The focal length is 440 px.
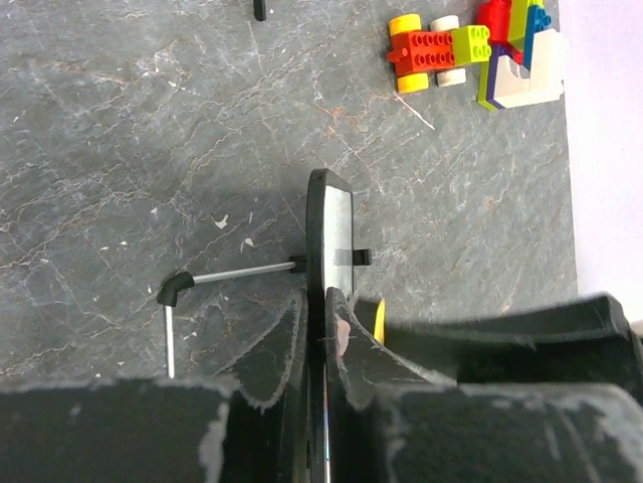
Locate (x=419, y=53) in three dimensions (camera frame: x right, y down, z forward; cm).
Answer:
(8.4, -16.1, 37.3)

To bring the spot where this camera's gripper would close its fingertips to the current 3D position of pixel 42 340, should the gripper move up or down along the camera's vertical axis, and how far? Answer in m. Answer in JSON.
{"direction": "down", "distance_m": 0.033}

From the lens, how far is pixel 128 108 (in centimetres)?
24.9

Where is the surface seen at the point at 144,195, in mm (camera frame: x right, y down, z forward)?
(-106, -27, 259)

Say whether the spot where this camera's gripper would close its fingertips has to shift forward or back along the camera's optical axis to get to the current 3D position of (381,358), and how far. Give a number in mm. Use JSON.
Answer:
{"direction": "back", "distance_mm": 64}

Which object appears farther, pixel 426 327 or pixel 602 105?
pixel 602 105

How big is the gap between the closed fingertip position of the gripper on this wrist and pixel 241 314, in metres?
0.170

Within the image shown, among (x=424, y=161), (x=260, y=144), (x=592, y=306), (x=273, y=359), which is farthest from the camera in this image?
(x=424, y=161)

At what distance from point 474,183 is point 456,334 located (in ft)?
1.065

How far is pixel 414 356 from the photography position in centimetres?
23.1

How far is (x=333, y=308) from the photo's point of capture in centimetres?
12.2

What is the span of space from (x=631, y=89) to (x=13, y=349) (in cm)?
76.9

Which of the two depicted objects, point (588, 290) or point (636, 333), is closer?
point (636, 333)

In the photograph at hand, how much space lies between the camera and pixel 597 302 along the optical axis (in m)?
0.196

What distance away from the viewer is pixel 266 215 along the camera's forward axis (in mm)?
316

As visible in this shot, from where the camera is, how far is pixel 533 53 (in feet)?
1.461

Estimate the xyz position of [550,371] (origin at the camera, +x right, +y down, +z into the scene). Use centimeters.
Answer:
(11.1, 6.3, 20.9)

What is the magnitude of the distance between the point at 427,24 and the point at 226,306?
0.330 metres

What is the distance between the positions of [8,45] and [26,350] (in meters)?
0.153

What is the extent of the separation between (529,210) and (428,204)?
23.6 centimetres

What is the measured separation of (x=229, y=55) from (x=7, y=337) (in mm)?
210

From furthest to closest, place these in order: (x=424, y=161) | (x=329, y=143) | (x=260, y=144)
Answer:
1. (x=424, y=161)
2. (x=329, y=143)
3. (x=260, y=144)

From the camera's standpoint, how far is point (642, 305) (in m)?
0.697

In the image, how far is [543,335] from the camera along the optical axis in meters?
0.200

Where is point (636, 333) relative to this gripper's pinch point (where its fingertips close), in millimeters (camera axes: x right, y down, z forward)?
(147, 23, 49)

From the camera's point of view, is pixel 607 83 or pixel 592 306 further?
pixel 607 83

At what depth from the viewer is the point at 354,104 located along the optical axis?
36.5 centimetres
